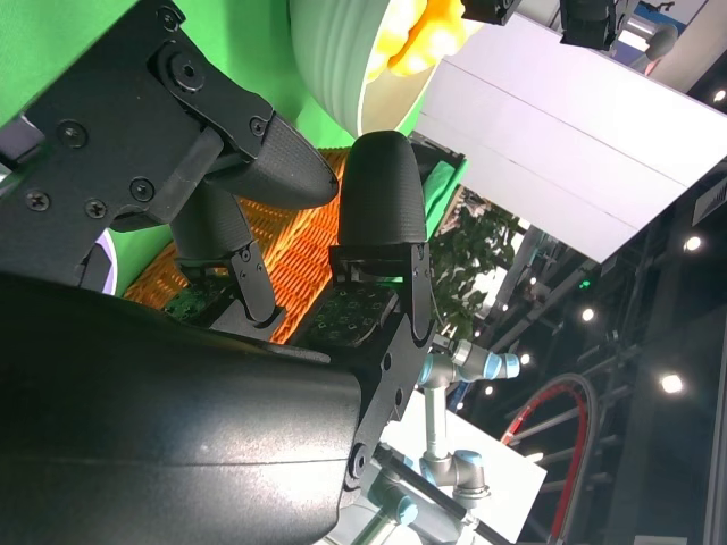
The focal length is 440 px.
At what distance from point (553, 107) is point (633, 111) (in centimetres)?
37.7

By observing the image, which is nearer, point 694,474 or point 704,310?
point 694,474

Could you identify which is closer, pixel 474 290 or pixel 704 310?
pixel 704 310

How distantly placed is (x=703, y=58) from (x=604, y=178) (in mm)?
3536

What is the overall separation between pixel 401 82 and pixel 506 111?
226.7 cm

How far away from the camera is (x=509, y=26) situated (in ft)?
7.169

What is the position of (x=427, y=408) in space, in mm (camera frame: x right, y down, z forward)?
(223, 526, 1695)

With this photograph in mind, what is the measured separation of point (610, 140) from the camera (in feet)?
7.521

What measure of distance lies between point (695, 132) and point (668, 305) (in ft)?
8.163

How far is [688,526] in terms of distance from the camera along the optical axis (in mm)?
2706

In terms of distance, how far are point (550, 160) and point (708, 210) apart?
2834 millimetres

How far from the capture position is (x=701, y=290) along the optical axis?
374.1cm

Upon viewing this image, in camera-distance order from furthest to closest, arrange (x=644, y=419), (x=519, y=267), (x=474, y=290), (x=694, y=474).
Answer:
(x=519, y=267), (x=474, y=290), (x=644, y=419), (x=694, y=474)

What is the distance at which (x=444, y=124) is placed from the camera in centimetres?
275.9

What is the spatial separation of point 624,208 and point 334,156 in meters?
2.593

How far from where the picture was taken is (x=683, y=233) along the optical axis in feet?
14.502

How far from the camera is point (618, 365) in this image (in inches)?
168.40

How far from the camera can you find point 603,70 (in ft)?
6.890

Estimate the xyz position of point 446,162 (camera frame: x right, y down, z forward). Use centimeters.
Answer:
(22.4, -31.5, 127.7)

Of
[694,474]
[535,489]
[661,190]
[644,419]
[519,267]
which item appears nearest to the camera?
[535,489]

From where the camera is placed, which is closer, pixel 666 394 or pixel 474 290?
pixel 666 394

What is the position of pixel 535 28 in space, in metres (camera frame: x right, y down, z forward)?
(0.810, -1.187, 2.133)

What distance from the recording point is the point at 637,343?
14.029 feet
